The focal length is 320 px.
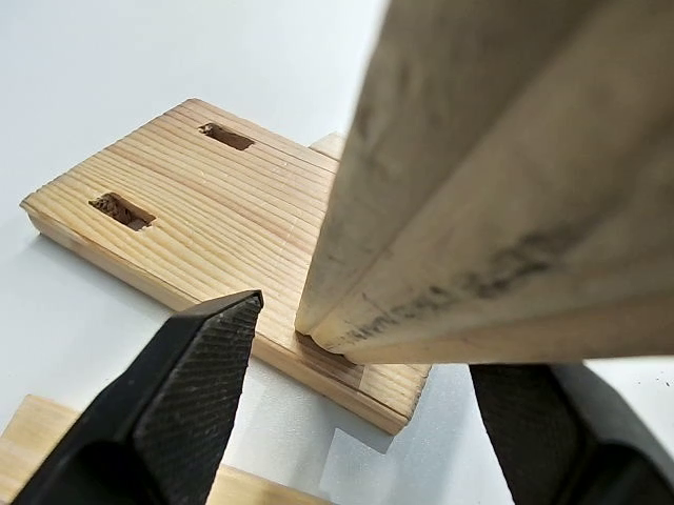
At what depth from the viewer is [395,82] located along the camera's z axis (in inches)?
1.56

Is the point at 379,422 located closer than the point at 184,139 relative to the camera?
Yes

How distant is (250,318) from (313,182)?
0.429 feet

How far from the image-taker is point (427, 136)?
0.132 ft

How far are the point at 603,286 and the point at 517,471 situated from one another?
5.1cm

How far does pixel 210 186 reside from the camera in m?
0.184

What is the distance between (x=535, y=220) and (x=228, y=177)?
0.187m

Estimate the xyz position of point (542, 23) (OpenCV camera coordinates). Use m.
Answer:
(0.018, -0.023, 0.029)

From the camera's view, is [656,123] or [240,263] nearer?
[656,123]

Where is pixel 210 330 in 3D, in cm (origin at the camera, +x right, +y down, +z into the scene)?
(-2.9, 1.2, 6.8)

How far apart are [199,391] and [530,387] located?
65 millimetres

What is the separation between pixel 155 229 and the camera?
162 millimetres

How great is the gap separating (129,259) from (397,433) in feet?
0.490

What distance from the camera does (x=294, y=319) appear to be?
145mm

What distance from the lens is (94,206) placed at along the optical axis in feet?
0.549

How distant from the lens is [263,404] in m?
0.149

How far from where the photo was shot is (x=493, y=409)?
0.252 ft

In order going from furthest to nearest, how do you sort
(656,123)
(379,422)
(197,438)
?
(379,422) → (197,438) → (656,123)

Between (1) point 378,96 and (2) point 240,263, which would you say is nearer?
(1) point 378,96

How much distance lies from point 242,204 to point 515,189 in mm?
166

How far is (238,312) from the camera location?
0.082 metres

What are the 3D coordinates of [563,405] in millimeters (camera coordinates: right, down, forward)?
(36, 22, 53)

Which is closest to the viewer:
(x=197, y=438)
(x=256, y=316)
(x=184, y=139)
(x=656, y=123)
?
(x=656, y=123)
